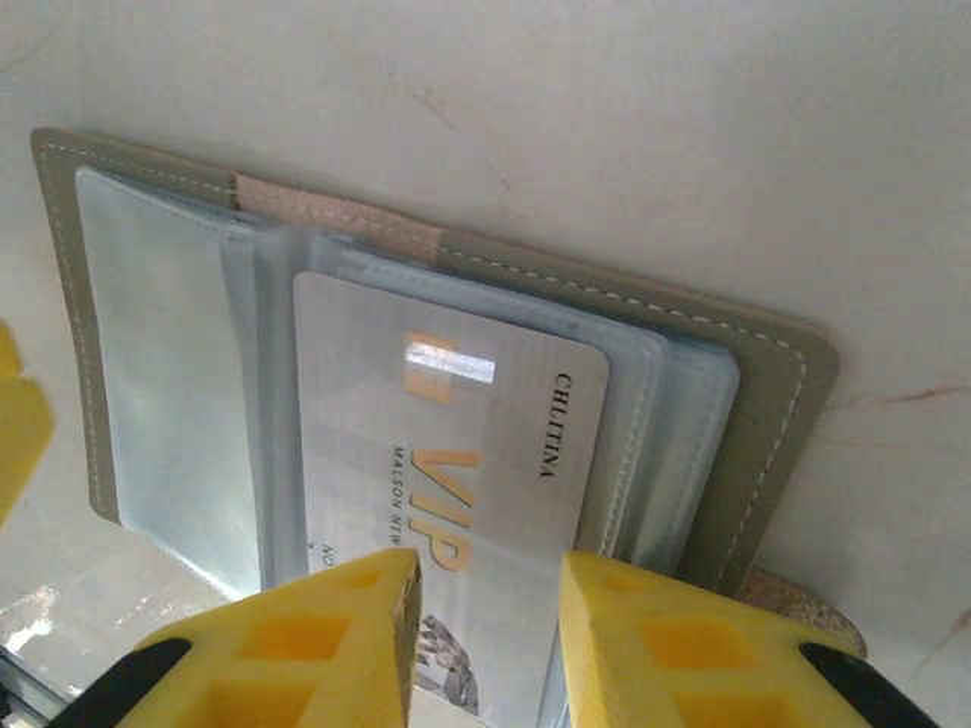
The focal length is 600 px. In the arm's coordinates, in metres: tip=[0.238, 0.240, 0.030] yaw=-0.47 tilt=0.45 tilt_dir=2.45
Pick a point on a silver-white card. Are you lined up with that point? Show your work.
Silver-white card: pixel (449, 420)
Spot straight below the gripper: (512, 545)
Gap right in the image ≈ -0.012 m
Gap up in the image ≈ 0.021 m
Image right, in the arm's axes = (cos(yaw), sin(yaw)) = (cos(-0.47), sin(-0.47)) = (0.892, -0.453)
Image up, in the arm's axes = (-sin(yaw), cos(yaw)) = (0.453, 0.892)
Move = gap right × image right + gap up × image up = -0.012 × (0.892, -0.453) + 0.021 × (0.453, 0.892) = (-0.001, 0.024) m
Target = tip + move = (0.238, 0.240) + (-0.001, 0.024) = (0.237, 0.264) m
Distance to move = √((-0.001)² + 0.024²) = 0.024 m
Lined up (within 0.02 m)? 0.024 ≥ 0.02, so no
